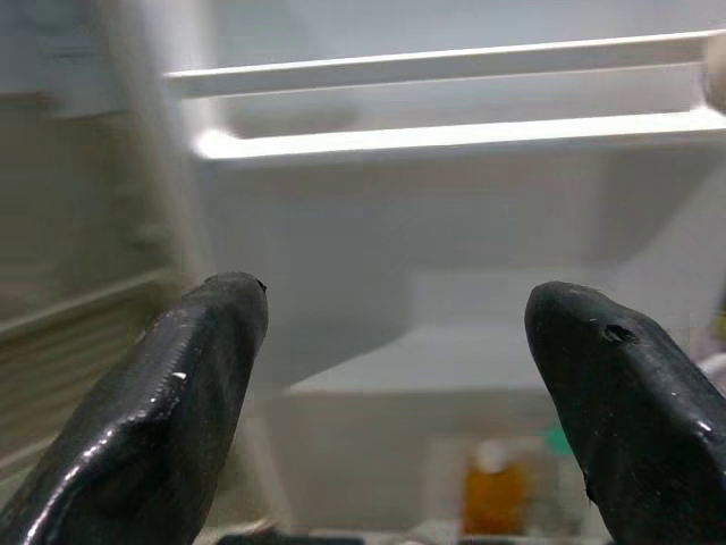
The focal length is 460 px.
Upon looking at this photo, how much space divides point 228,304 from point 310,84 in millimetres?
242

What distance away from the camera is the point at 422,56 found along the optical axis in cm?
26.5

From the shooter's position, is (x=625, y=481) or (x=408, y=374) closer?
(x=625, y=481)

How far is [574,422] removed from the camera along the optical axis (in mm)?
82

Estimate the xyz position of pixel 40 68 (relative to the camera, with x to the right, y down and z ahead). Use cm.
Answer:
(-29.4, -18.8, 41.2)

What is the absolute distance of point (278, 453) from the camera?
17.76 inches

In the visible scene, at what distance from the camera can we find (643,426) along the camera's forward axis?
0.209ft

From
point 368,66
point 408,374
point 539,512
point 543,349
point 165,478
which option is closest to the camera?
point 165,478

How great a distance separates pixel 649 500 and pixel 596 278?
0.358 metres

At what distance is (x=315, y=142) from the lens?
30.5cm

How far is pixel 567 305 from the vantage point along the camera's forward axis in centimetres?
8.6

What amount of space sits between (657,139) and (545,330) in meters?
0.249

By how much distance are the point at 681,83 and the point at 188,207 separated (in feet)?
1.075

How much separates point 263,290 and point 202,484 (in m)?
0.046

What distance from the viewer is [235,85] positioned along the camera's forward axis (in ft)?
0.944

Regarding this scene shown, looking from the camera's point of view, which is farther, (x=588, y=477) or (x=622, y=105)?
(x=622, y=105)

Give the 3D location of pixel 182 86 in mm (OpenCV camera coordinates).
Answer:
(-116, -120, 289)

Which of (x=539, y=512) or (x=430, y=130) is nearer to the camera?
(x=430, y=130)

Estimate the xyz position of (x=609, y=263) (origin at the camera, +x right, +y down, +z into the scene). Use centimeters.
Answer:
(20.3, -0.8, 37.2)

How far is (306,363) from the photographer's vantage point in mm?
429

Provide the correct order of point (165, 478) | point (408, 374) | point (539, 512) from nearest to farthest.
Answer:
point (165, 478), point (408, 374), point (539, 512)

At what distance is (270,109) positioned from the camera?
1.035ft

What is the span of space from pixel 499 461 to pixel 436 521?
0.139 m
